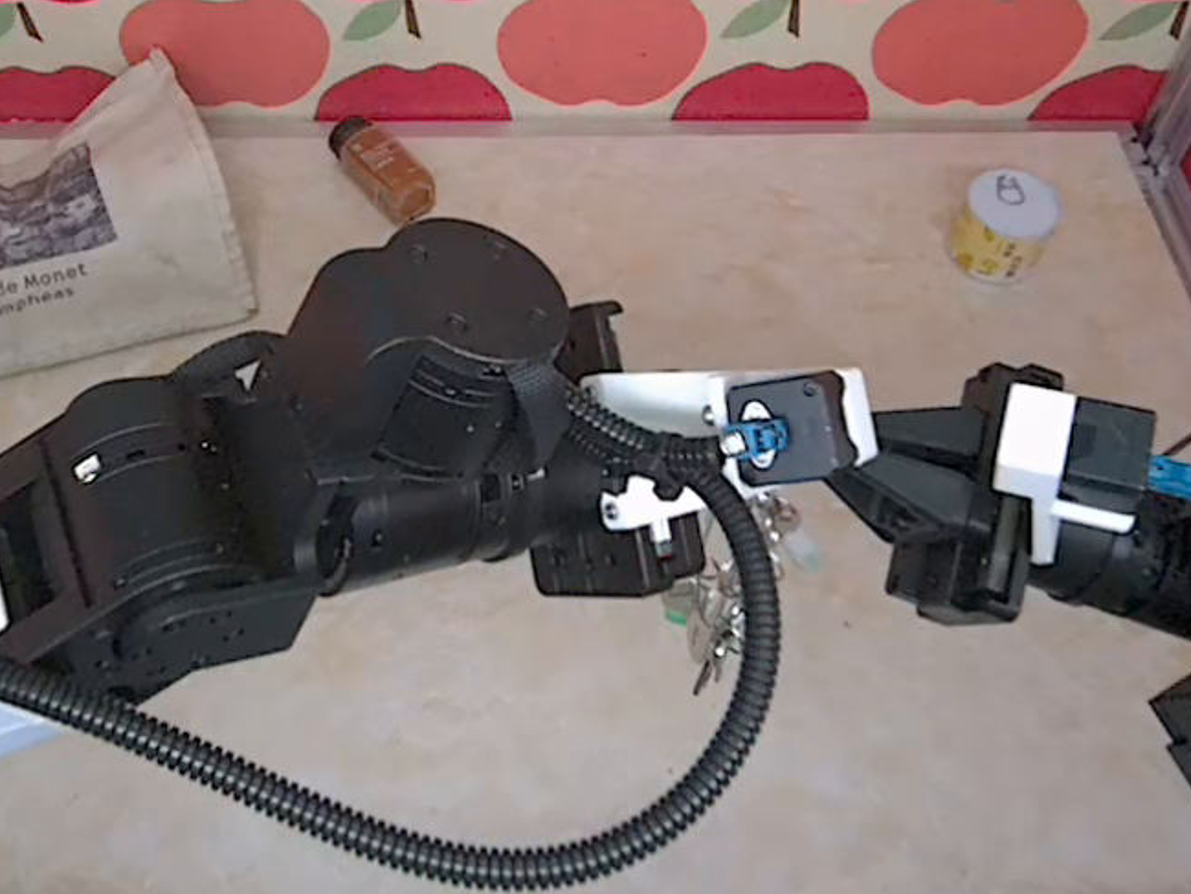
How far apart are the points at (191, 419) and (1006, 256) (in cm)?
86.9
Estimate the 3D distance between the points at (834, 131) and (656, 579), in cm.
89.1
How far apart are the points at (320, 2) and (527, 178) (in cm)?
24.2
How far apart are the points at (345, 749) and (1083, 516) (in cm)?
56.1
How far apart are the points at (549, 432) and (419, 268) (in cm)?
10.0
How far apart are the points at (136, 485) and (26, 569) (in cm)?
3.8
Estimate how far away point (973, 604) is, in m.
0.517
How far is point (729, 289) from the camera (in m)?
1.131
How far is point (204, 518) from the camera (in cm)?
37.4
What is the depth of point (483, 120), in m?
1.247
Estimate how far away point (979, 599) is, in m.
0.509
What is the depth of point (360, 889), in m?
0.824
